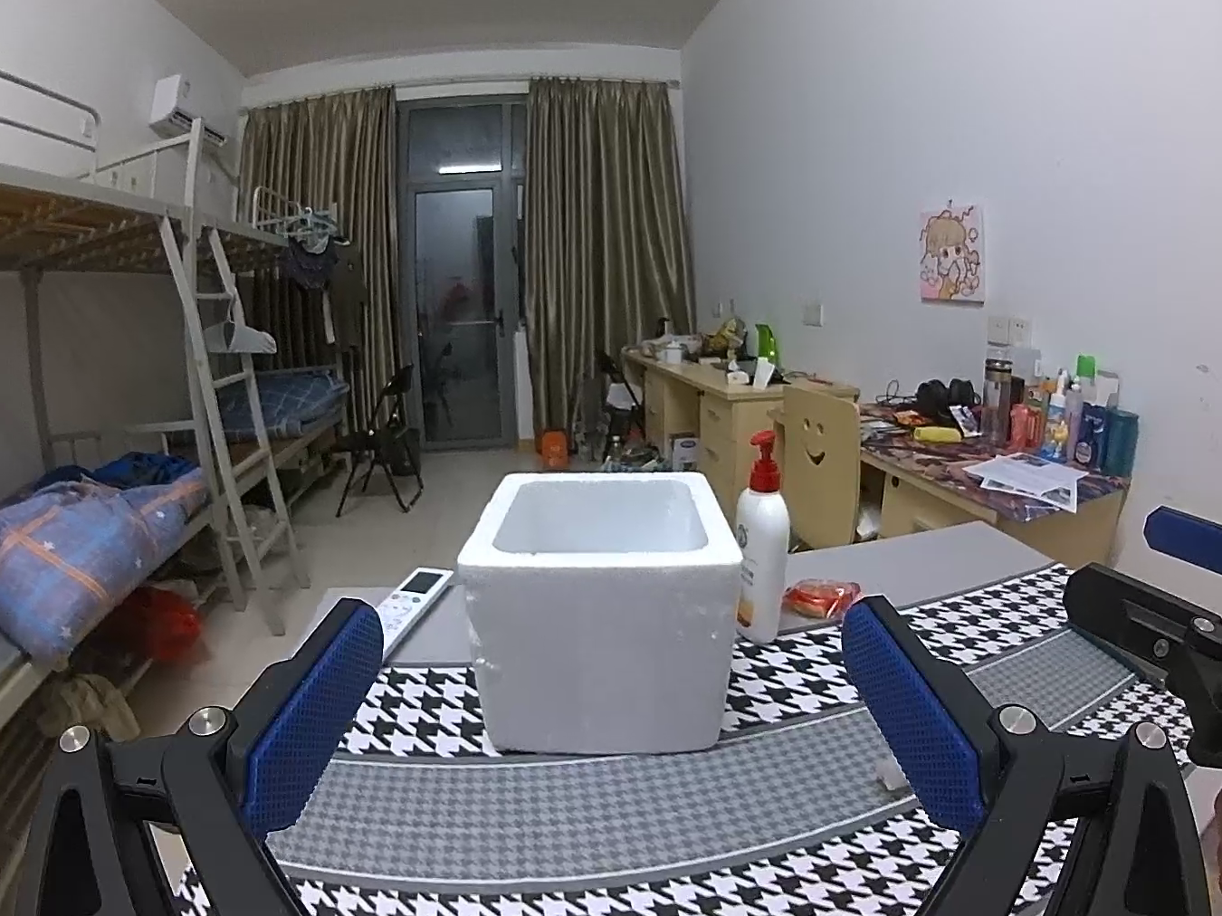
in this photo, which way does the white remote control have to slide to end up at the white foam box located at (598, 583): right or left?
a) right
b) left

a)

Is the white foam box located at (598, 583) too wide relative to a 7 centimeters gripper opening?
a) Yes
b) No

a)

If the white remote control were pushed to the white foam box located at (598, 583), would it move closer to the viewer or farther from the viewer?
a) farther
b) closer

b)

